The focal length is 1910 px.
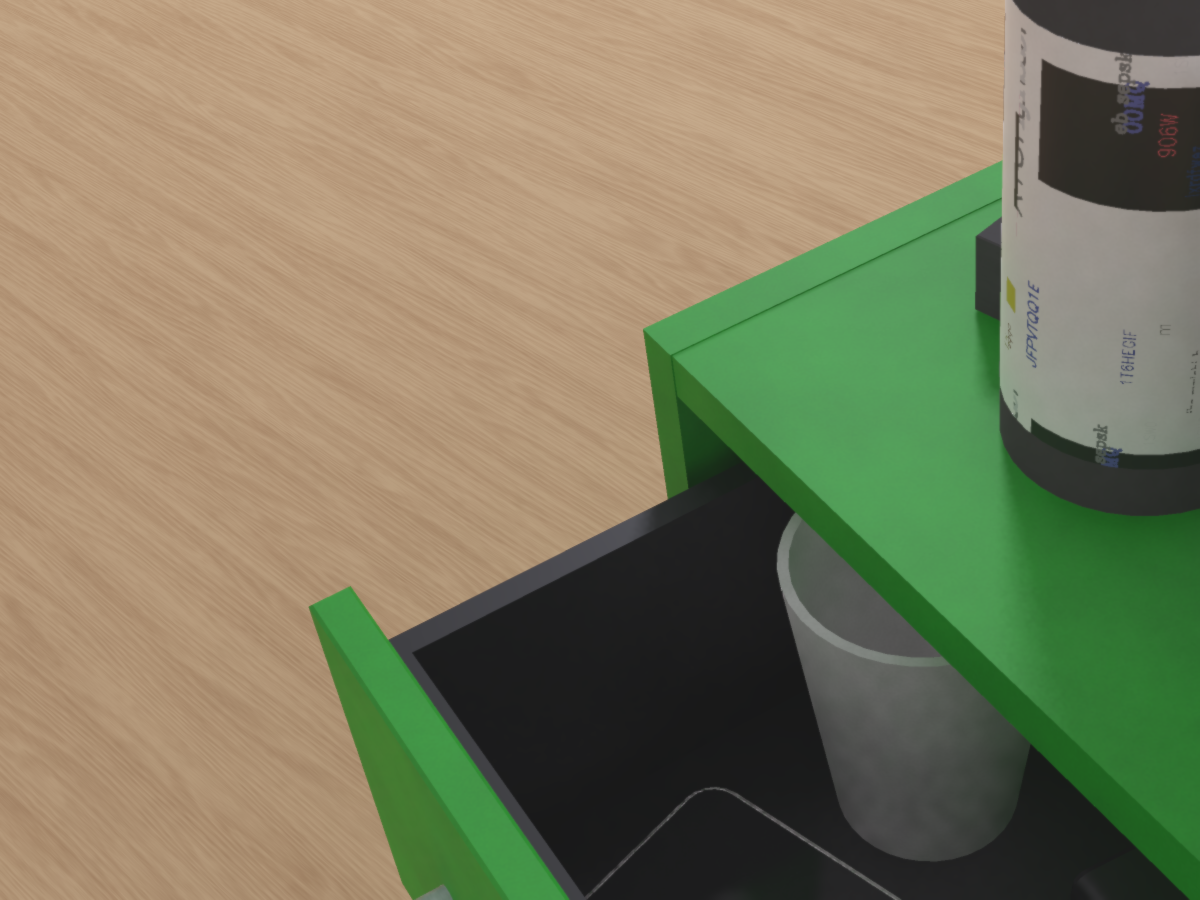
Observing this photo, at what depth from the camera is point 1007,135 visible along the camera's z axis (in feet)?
1.35

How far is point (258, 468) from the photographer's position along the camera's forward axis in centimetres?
95.2

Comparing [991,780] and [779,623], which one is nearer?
[991,780]

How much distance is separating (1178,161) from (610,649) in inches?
8.88

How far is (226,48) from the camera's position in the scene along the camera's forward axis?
1.27m

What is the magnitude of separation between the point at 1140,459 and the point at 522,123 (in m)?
0.77

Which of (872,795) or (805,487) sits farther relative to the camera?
(872,795)

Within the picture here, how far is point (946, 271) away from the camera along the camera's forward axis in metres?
0.52

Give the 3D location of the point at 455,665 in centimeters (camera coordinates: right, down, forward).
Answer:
(-3.9, 5.8, 51.0)

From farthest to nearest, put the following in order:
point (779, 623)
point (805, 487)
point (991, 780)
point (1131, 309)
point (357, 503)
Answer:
point (357, 503) → point (779, 623) → point (991, 780) → point (805, 487) → point (1131, 309)

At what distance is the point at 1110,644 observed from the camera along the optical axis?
419 mm

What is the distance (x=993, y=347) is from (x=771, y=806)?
0.16 m

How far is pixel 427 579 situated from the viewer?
0.88 m

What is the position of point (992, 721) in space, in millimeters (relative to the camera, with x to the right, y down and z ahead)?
(102, 71, 496)

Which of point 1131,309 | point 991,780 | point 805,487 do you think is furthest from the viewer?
point 991,780

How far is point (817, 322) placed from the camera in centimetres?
51.5

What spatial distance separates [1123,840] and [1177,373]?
18.1 centimetres

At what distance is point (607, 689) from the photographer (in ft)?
1.80

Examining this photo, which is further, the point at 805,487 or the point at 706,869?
the point at 706,869

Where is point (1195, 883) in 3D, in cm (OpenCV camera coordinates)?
(11.9, 8.7, 38.1)

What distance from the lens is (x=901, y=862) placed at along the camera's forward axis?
21.50 inches

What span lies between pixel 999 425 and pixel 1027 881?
143mm

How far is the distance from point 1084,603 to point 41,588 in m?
0.61
